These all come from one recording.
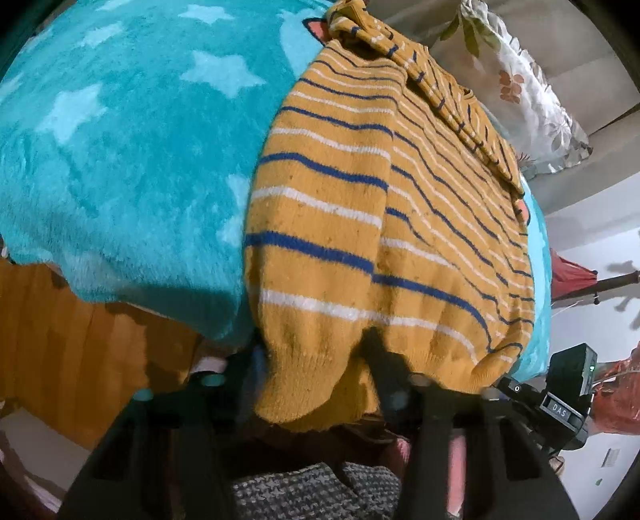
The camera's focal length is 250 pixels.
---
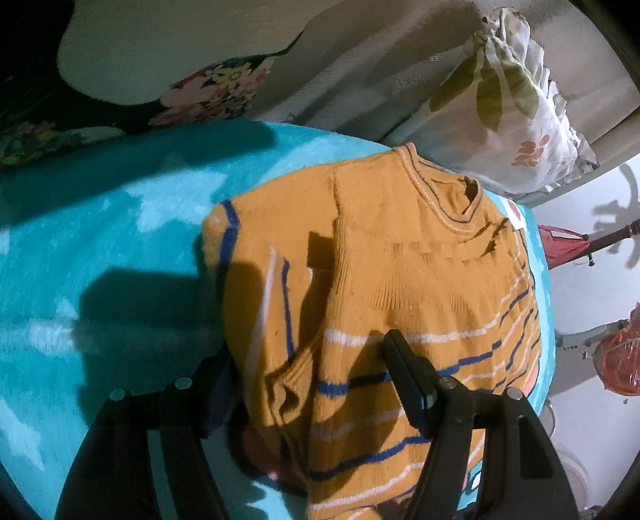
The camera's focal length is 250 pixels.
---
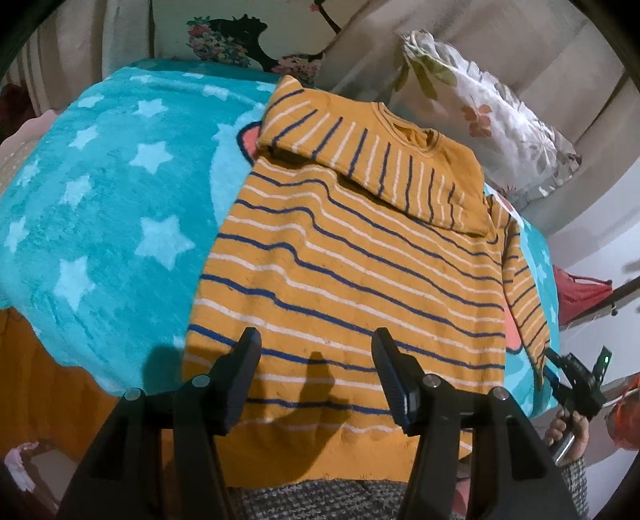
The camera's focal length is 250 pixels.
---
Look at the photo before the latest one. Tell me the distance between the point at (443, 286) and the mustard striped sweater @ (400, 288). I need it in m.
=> About 0.042 metres.
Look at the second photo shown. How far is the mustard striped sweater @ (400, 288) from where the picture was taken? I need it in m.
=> About 0.134 metres.
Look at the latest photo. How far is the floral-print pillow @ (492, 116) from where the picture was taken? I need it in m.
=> About 0.302 metres.
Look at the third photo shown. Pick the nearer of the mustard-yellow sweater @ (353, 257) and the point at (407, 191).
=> The mustard-yellow sweater @ (353, 257).
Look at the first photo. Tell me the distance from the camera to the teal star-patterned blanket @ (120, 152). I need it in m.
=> About 0.075 metres.
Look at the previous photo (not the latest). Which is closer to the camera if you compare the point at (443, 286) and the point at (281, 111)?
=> The point at (443, 286).
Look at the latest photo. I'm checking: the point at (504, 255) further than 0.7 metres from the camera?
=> No.
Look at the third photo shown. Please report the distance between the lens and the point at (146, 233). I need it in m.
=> About 0.185 metres.
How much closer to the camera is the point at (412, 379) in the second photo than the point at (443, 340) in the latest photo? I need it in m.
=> 0.164 metres.
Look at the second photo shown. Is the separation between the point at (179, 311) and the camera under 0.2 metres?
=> Yes.
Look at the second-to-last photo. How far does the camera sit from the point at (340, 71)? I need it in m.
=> About 0.163 metres.
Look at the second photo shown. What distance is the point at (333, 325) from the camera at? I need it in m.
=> About 0.102 metres.
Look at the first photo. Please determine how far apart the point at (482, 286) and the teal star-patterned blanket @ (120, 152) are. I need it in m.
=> About 0.265 metres.
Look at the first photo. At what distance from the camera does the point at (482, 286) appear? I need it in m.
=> About 0.181 metres.
